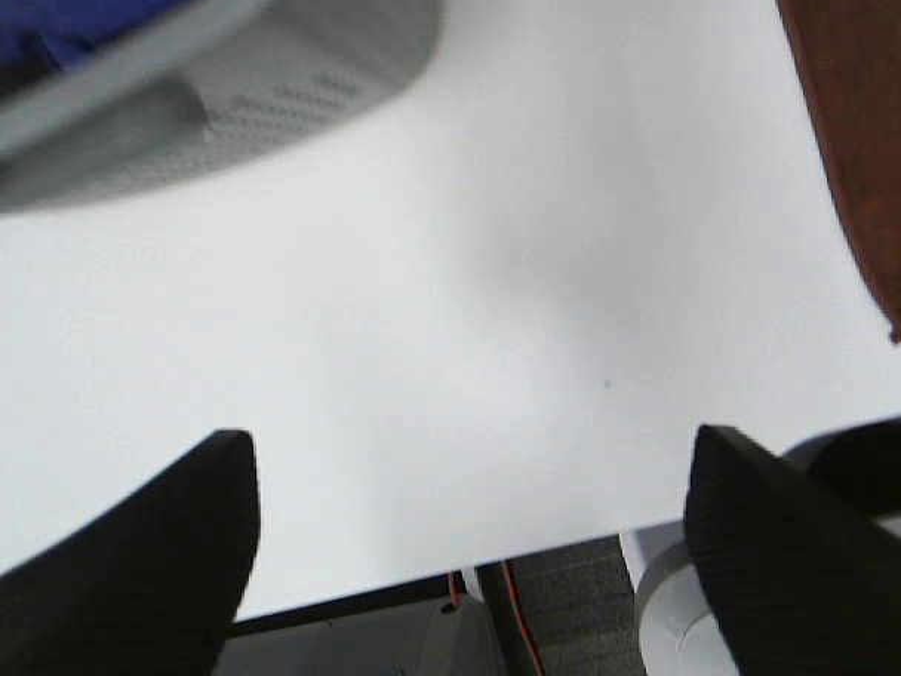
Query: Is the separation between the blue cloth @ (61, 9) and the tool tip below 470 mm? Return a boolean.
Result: True
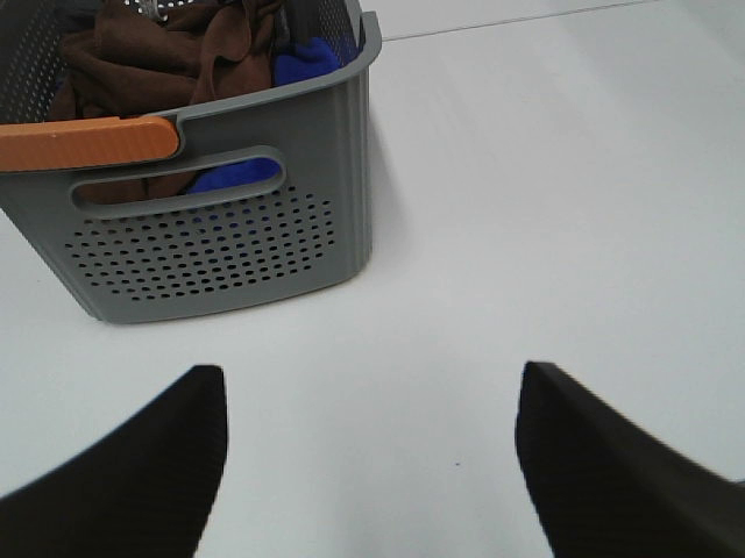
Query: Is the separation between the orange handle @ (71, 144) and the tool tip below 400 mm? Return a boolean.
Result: True
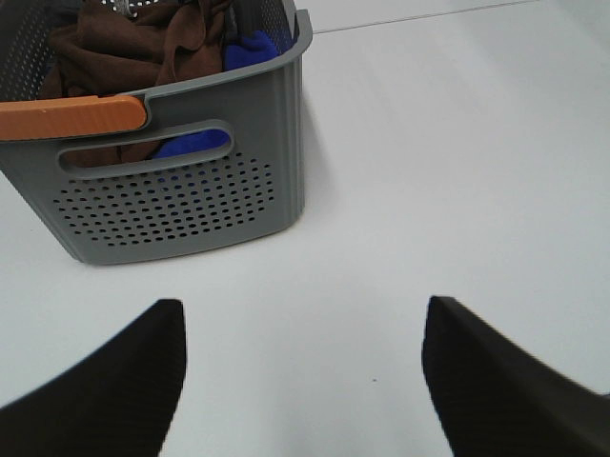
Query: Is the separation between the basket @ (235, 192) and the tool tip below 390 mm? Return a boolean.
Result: True
